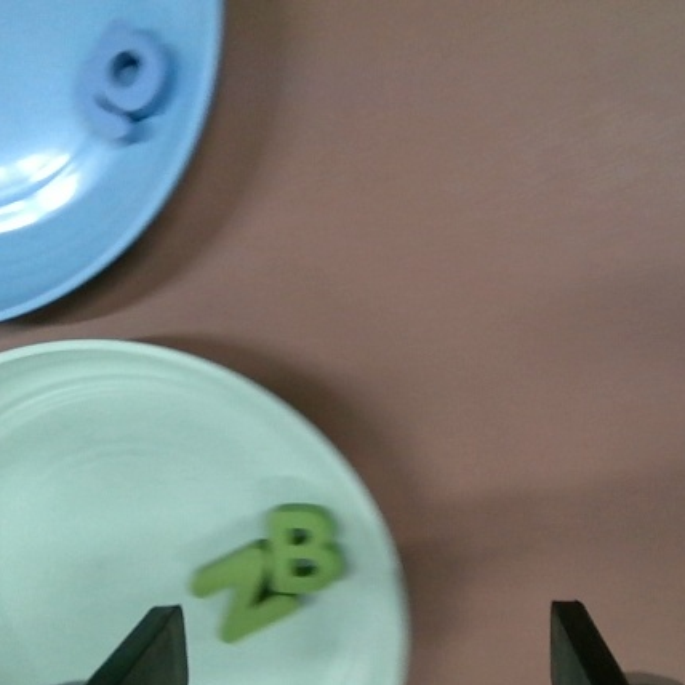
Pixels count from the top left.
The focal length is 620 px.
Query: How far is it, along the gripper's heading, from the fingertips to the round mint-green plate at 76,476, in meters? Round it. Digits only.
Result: 0.06
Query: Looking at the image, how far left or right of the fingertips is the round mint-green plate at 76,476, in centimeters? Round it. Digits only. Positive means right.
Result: -11
